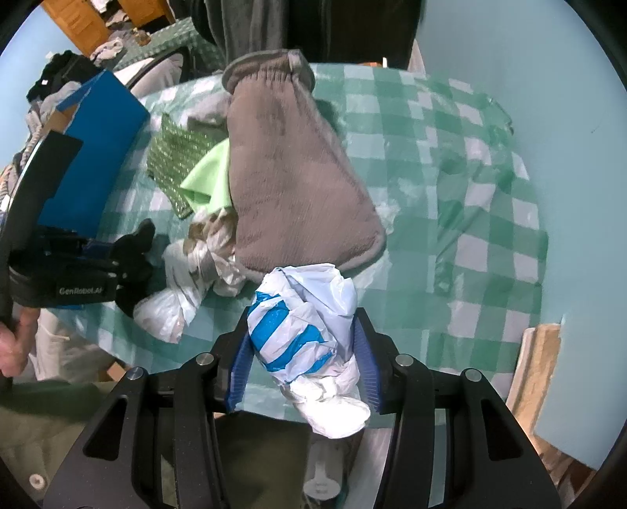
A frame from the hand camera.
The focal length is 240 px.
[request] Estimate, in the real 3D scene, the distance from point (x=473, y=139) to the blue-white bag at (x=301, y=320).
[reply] 260 millimeters
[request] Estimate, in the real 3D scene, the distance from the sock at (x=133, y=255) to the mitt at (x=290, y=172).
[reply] 159 millimeters
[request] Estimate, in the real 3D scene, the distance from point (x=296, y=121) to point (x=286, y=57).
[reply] 73 millimeters
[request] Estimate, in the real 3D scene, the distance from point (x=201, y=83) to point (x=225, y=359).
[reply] 361 millimeters
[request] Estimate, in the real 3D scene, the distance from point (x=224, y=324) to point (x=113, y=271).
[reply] 104 millimeters
